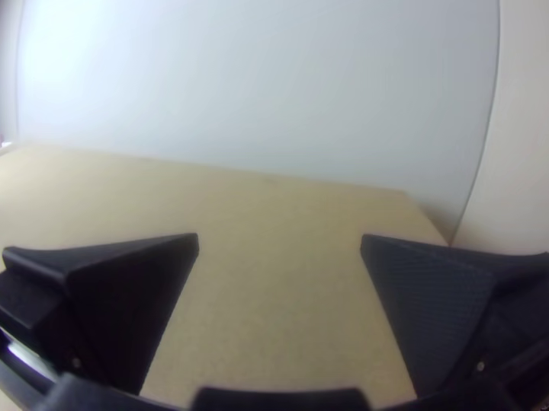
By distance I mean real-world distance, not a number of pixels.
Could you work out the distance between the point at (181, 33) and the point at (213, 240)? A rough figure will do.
548mm.
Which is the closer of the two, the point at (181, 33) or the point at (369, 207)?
The point at (369, 207).
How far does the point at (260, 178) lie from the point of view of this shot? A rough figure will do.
536mm.
